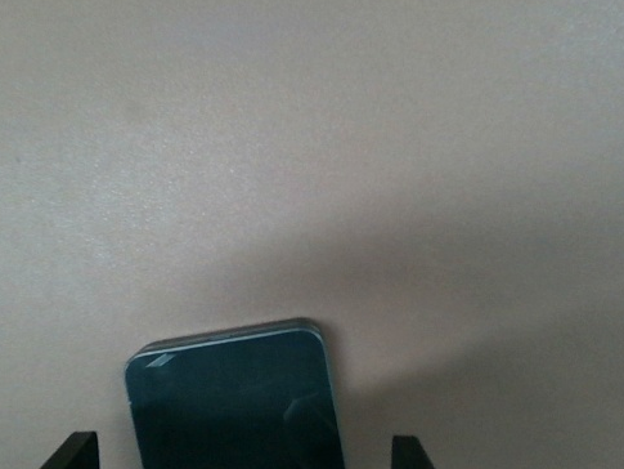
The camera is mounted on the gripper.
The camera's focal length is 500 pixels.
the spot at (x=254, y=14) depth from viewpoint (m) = 0.18
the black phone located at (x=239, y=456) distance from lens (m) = 0.17
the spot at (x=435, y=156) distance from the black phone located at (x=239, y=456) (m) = 0.13
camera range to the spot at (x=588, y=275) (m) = 0.18
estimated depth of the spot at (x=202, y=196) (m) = 0.18
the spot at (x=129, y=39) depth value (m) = 0.18
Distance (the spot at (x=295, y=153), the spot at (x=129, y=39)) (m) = 0.07
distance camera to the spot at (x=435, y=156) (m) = 0.18
